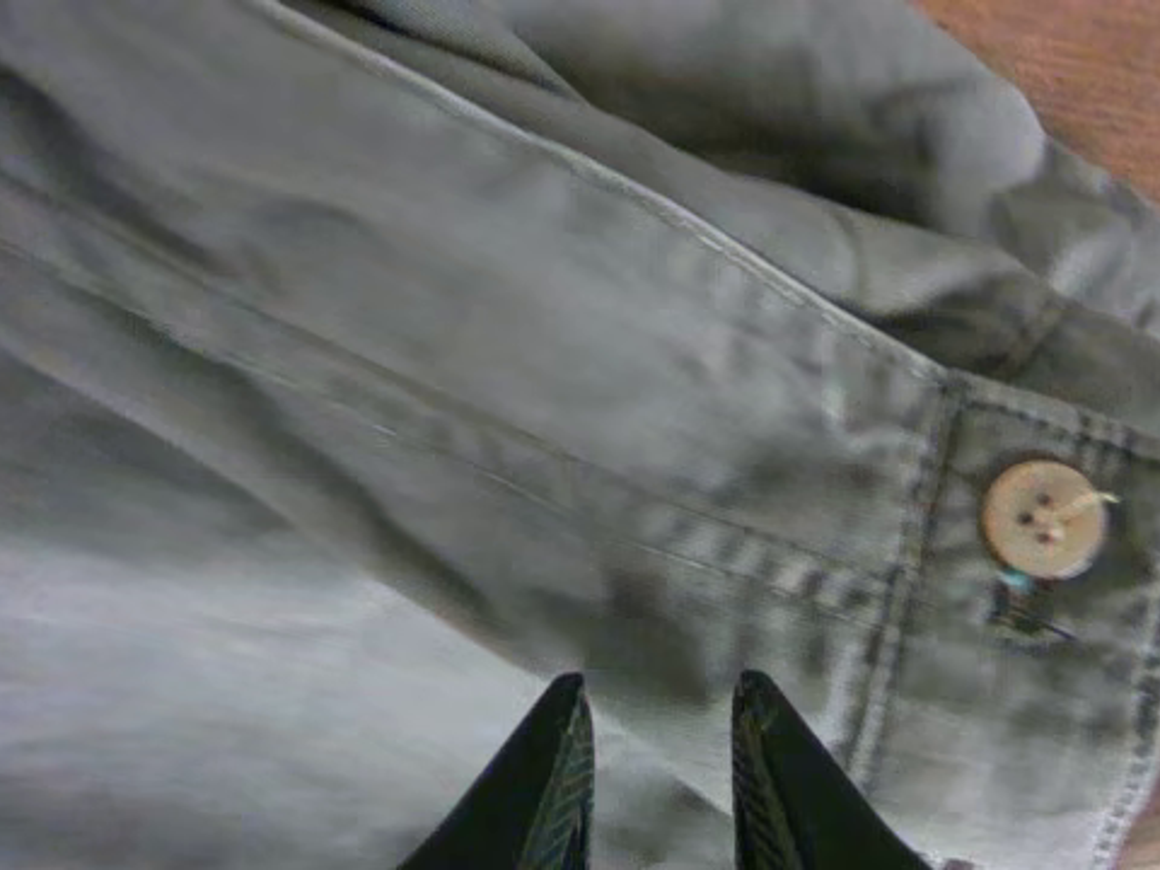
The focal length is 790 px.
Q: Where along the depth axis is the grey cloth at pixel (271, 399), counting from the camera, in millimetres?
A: I'd estimate 102 mm.
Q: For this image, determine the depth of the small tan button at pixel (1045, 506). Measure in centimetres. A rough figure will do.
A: The depth is 11 cm.
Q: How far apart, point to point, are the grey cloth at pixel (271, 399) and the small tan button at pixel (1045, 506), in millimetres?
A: About 104 mm apart.
